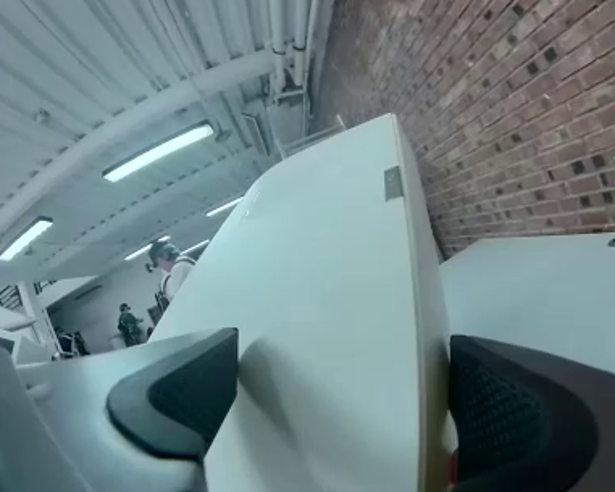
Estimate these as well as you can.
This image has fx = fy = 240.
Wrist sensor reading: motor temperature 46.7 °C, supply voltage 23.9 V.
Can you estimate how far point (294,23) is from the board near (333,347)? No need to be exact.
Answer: Roughly 2.0 m
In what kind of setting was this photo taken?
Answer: An indoor, industrial-style space
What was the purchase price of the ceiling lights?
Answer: Cannot be determined from the photo
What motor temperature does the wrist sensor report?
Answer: The wrist sensor reports a motor temperature of 46.7 °C.
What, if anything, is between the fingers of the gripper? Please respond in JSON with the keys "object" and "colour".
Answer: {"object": "flat panel or door", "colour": "white"}
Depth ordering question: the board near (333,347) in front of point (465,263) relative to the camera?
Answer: Yep
